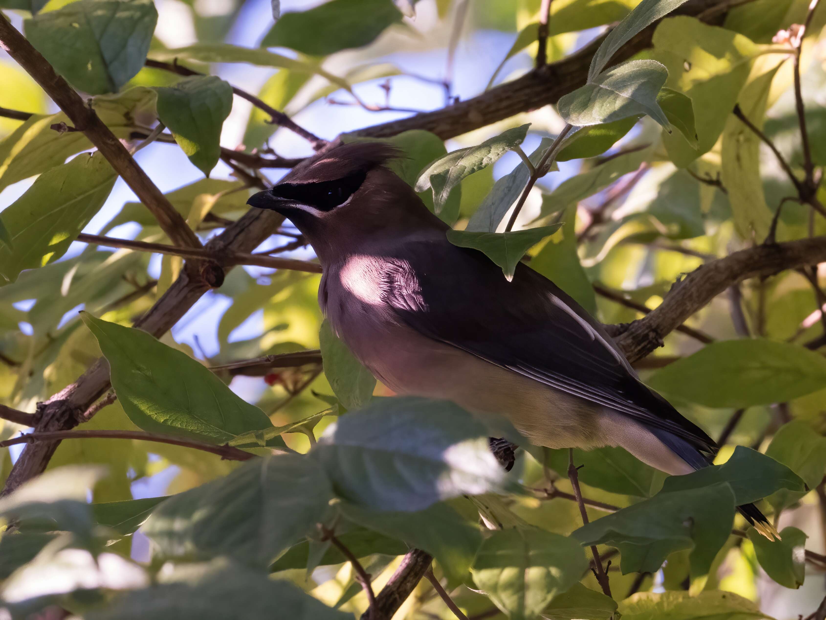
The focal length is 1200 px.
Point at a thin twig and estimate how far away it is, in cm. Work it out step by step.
Pixel: (205, 254)
Opposite edges: (78, 237), (320, 269)
Span in the image = sqrt((320 - 78)^2 + (269 - 237)^2) = 244 px
Actual span: about 6.5 cm
Depth = focal length * actual span / span in the image = 1200 * 6.5 / 244 = 32.0 cm
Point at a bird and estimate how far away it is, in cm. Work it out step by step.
Pixel: (471, 318)
Opposite edges: (272, 186), (776, 533)
Span in the image = sqrt((776 - 272)^2 + (533 - 186)^2) = 612 px
Actual span: about 16.4 cm
Depth = focal length * actual span / span in the image = 1200 * 16.4 / 612 = 32.2 cm
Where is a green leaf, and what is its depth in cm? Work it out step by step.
Pixel: (172, 388)
Opposite edges: (81, 316), (282, 445)
Span in the image = sqrt((282 - 81)^2 + (445 - 316)^2) = 239 px
Actual span: about 5.0 cm
Depth = focal length * actual span / span in the image = 1200 * 5.0 / 239 = 25.1 cm
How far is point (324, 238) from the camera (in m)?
0.346
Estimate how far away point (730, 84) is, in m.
0.314
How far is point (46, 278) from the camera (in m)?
0.351
